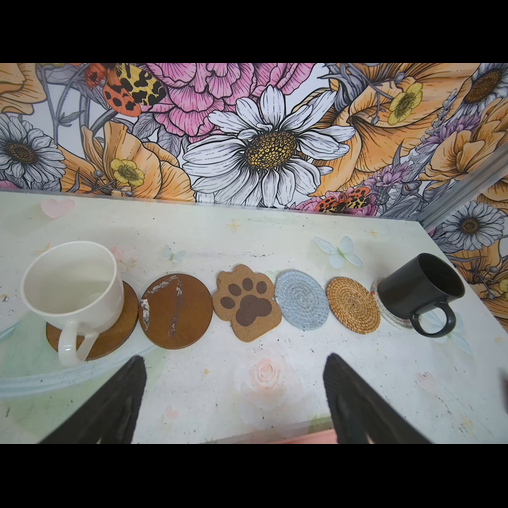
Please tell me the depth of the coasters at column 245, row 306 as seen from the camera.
36 centimeters.

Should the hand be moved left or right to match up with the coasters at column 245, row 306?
Right.

